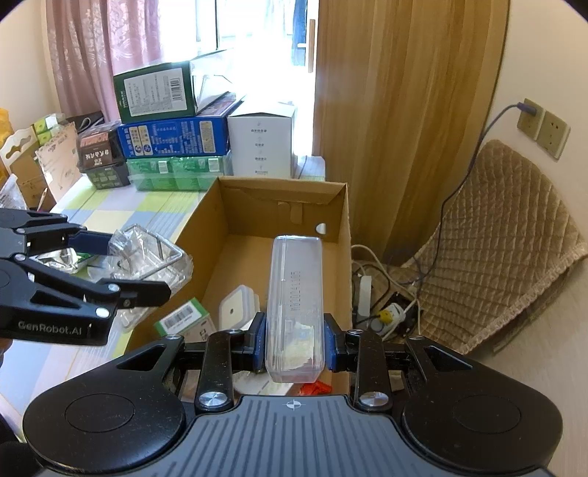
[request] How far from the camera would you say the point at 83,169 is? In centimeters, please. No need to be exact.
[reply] about 58 cm
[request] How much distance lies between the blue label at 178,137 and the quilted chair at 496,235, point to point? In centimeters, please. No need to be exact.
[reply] about 74 cm
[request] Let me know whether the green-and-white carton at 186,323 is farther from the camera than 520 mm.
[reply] no
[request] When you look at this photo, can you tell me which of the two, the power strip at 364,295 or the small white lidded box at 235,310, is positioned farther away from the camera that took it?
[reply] the power strip
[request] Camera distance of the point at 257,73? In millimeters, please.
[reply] about 1503 mm
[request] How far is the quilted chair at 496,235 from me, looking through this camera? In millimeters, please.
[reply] about 499 mm
